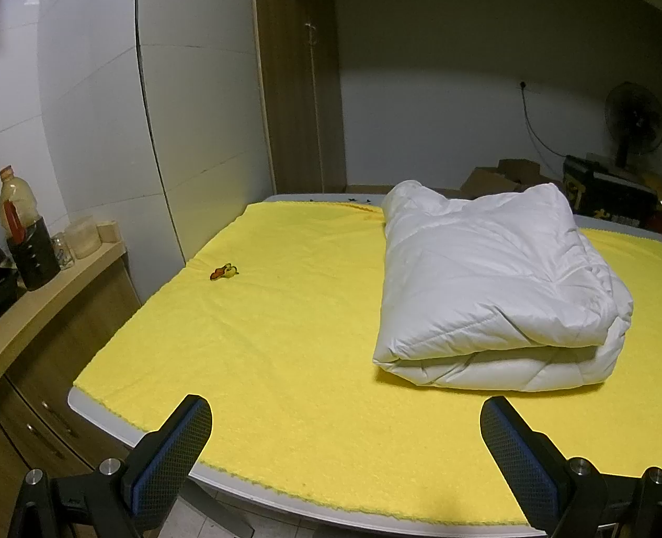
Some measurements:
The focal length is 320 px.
Q1. How far is the spot at <322, 167> located from the smooth pale grey tabletop at pixel <384, 520> (millimeters)? Roughly is fine. Number only.
A1. 1523

Q2. How far is the spot at <282, 215> located from the spot at <291, 115> (millimeters)? Roughly is fine. Number only.
A2. 561

Q3. How far is the spot at <407, 457> located from the spot at <179, 383> (millimeters)? Roughly is fine. Number only.
A3. 274

Q4. How far is the spot at <406, 263> located from the spot at <167, 235> (millimeters)? Roughly is fine. Number only.
A4. 481

Q5. how far away is the smooth pale grey tabletop at pixel <384, 520> from the camera in this shot
Answer in millimeters. Roughly is fine. Number only.
A5. 196

